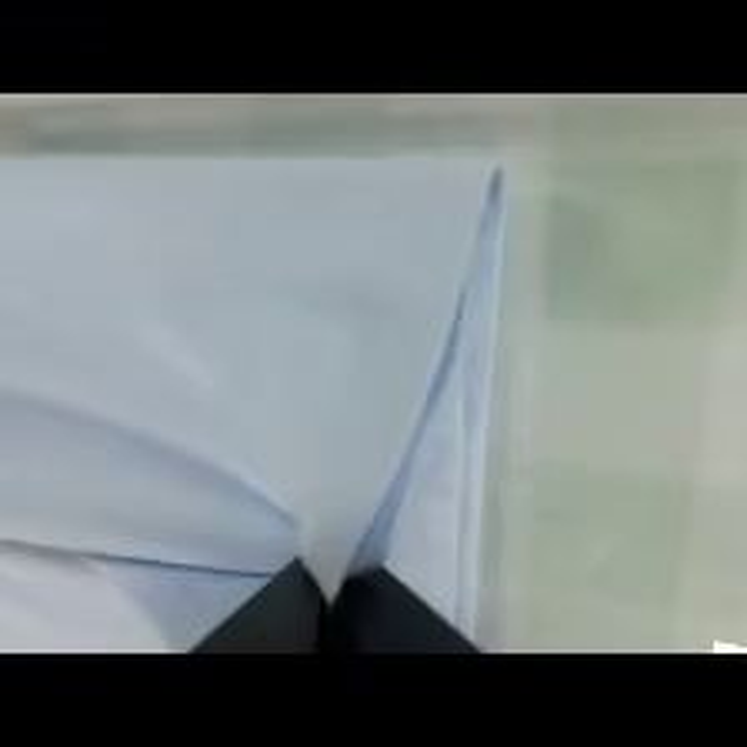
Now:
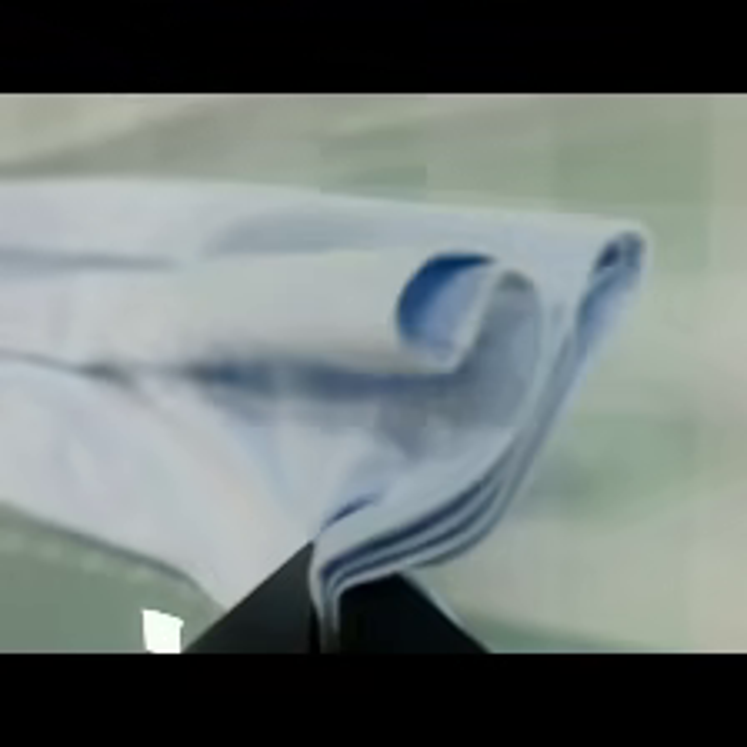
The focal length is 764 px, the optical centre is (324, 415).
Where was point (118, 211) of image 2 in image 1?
out of view
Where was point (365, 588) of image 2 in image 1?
on the gripper
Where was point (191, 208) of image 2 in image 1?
out of view
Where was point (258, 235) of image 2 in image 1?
out of view
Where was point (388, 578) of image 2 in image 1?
on the gripper
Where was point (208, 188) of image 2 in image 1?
out of view
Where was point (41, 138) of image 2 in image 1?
out of view
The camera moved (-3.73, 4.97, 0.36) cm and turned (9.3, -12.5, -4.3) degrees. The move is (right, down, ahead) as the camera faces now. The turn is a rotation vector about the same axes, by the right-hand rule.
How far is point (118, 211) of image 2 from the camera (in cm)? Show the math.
Same point in image 1: out of view, so can't triangulate
Estimated depth ~ 29.3 cm
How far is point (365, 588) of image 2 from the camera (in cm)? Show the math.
Same point in image 1: it moves with the camera, so can't triangulate
Estimated depth ~ 16.3 cm
